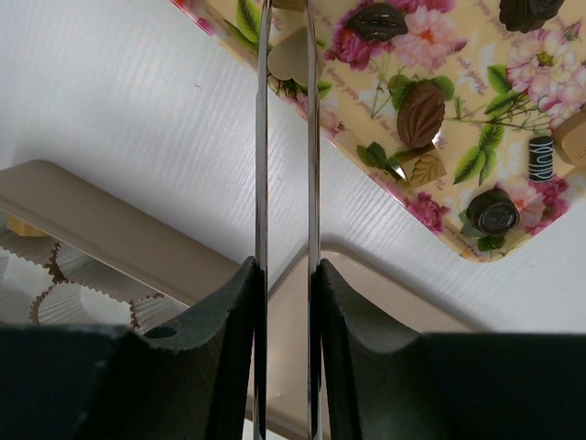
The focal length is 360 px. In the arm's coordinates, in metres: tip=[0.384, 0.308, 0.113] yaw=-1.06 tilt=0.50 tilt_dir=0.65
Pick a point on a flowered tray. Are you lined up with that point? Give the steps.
Flowered tray: at (511, 86)
Going straight down, the gripper lands at: (301, 194)
Error right in the picture ≈ 0.115 m
Error up in the picture ≈ 0.068 m
Picture right, in the arm's axes = (cos(yaw), sin(yaw)) = (cos(-1.06), sin(-1.06)) = (0.489, -0.872)
Picture up, in the arm's axes = (-sin(yaw), cos(yaw)) = (0.872, 0.489)
Move = error right * picture right + error up * picture up = 0.115 * (0.489, -0.872) + 0.068 * (0.872, 0.489) = (0.116, -0.067) m
Goal = tip + move = (0.384, 0.308) + (0.116, -0.067) = (0.500, 0.241) m
Distance to move = sqrt(0.116^2 + (-0.067)^2) = 0.134 m
Lined up (within 0.02 m)? 0.134 >= 0.02, so no
